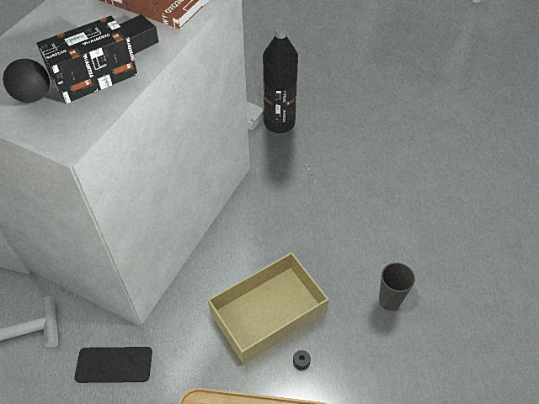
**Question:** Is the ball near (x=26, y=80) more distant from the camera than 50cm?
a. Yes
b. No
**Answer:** a.

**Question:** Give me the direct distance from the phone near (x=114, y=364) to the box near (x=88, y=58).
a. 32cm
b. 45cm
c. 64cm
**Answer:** c.

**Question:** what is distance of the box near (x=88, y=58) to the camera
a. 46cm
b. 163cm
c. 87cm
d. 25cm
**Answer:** c.

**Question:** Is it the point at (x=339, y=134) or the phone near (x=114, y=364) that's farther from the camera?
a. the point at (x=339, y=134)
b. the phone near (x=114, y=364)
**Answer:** a.

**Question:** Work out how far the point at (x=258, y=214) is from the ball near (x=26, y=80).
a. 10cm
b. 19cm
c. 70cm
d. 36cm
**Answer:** c.

